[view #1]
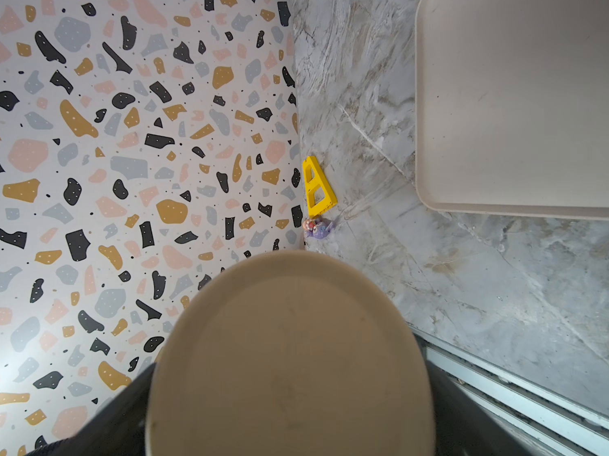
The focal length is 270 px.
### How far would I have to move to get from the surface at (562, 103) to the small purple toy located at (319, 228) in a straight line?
Roughly 41.1 cm.

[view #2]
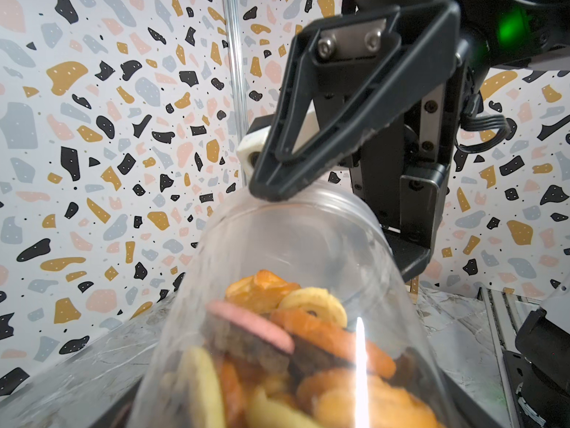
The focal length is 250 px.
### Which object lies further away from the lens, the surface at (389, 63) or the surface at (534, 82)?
The surface at (534, 82).

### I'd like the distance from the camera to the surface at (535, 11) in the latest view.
Roughly 13.8 cm.

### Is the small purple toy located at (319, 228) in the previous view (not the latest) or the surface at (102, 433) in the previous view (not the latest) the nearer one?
The surface at (102, 433) in the previous view (not the latest).

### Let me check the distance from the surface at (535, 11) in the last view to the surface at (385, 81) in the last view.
Roughly 14.0 cm.

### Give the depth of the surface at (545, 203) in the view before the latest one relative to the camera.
Roughly 28.6 cm.

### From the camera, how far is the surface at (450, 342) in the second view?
Roughly 46.3 cm.

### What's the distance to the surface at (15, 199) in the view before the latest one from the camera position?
Roughly 47.6 cm.

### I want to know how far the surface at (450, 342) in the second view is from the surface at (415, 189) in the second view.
Roughly 48.4 cm.

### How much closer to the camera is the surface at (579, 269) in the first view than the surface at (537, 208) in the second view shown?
23.9 cm.

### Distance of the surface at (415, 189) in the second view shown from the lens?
Roughly 13.5 cm.

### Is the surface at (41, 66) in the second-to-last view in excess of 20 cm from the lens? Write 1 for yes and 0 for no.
1

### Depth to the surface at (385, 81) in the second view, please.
Roughly 8.2 cm.

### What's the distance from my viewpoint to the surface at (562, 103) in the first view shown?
Roughly 26.5 cm.

